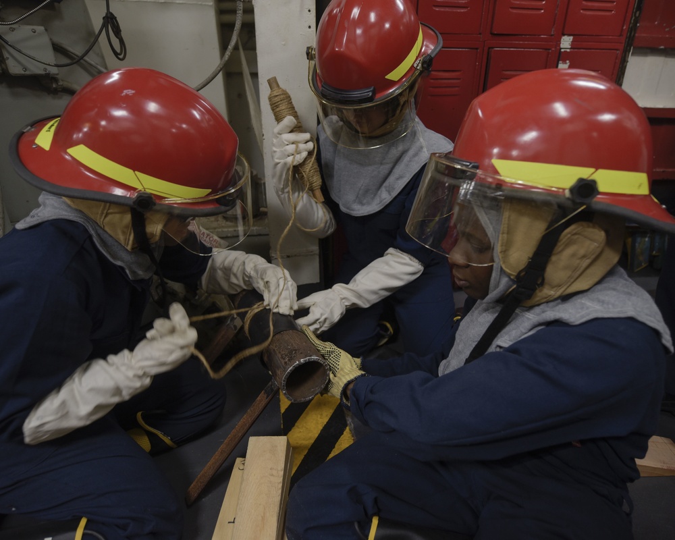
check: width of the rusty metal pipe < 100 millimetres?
Yep
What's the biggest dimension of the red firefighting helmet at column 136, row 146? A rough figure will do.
310 millimetres
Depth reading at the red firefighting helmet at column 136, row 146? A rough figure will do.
657 millimetres
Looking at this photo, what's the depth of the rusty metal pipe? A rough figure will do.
759 millimetres
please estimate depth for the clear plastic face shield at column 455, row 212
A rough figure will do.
667 millimetres
